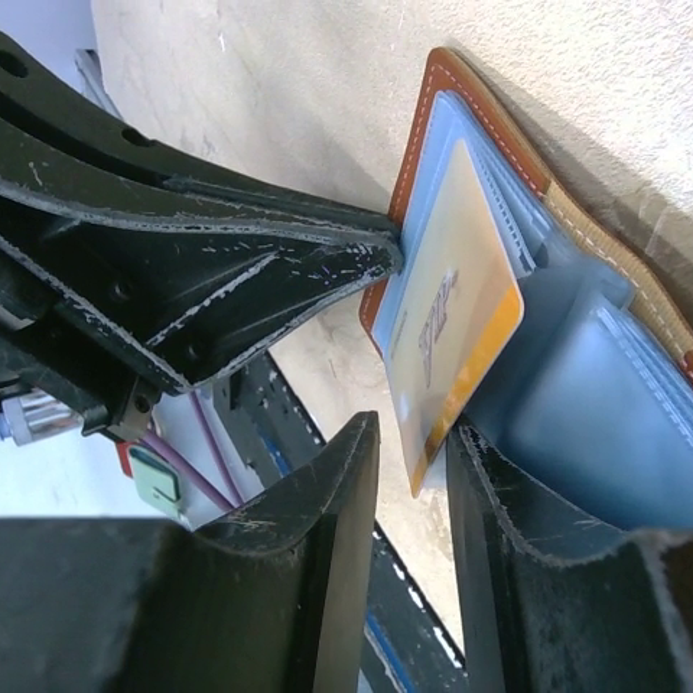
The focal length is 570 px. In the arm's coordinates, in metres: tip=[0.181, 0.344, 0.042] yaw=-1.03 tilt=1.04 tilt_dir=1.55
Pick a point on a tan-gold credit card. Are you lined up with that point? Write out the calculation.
Tan-gold credit card: pixel (462, 306)
Going straight down, the gripper lands at: (413, 422)
Error right in the picture: about 0.017 m
Error up in the picture: about 0.036 m
Picture right, in the arm's axes = (cos(yaw), sin(yaw)) = (cos(-1.03), sin(-1.03)) = (0.515, -0.857)
Picture up, in the arm's axes = (-sin(yaw), cos(yaw)) = (0.857, 0.515)
Move = error right * picture right + error up * picture up = 0.017 * (0.515, -0.857) + 0.036 * (0.857, 0.515) = (0.040, 0.004) m
New position = tip + move = (0.181, 0.344) + (0.040, 0.004) = (0.221, 0.348) m
Distance to move = sqrt(0.040^2 + 0.004^2) = 0.040 m
Lined up (within 0.02 m)? 0.040 >= 0.02, so no
